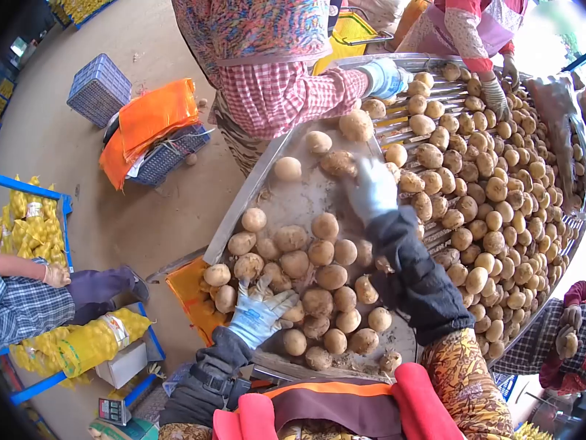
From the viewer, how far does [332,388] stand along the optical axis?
0.784 ft

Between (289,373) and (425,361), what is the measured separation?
0.289 metres

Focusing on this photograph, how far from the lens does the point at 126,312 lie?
3.313ft

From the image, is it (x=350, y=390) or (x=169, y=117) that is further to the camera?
(x=169, y=117)

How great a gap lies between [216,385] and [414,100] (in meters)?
0.740

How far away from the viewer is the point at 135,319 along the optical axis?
3.246 feet

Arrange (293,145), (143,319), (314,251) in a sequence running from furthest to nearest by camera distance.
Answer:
(143,319)
(293,145)
(314,251)

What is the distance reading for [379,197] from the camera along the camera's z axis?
350mm

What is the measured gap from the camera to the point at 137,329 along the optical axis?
0.960m

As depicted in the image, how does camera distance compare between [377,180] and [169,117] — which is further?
[169,117]

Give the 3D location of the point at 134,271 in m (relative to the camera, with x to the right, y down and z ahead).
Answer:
(-1.035, 0.337, 1.169)

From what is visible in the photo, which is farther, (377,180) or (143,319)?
(143,319)

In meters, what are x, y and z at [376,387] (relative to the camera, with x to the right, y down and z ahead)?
(0.113, 0.234, 0.232)

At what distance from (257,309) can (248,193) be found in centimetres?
22.6

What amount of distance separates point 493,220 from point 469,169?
14.3 centimetres

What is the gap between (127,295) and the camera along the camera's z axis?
1.065 meters

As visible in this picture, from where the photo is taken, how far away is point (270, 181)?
48.4 centimetres

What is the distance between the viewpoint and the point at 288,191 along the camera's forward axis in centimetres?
49.1

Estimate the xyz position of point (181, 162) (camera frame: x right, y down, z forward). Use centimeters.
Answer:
(-70.2, -35.8, 125.0)

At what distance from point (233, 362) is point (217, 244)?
0.232 m

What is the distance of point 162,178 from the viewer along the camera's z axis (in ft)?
4.015

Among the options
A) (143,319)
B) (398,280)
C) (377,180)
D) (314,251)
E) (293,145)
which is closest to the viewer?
(398,280)

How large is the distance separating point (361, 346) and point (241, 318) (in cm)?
25.2
